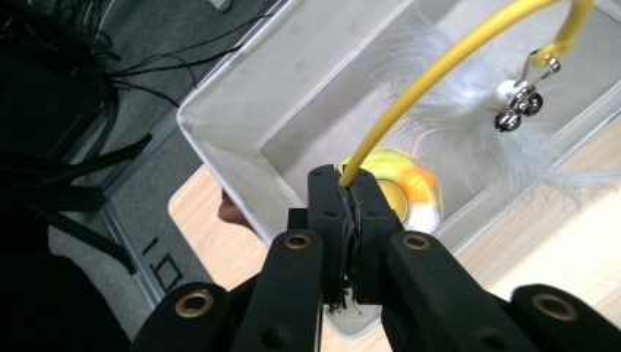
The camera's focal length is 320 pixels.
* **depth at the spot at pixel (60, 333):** 102.1cm
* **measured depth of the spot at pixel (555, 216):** 38.7cm
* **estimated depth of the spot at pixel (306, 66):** 42.9cm
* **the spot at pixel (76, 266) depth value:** 128.5cm
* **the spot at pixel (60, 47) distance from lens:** 137.0cm
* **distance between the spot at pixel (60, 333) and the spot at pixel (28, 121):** 82.7cm
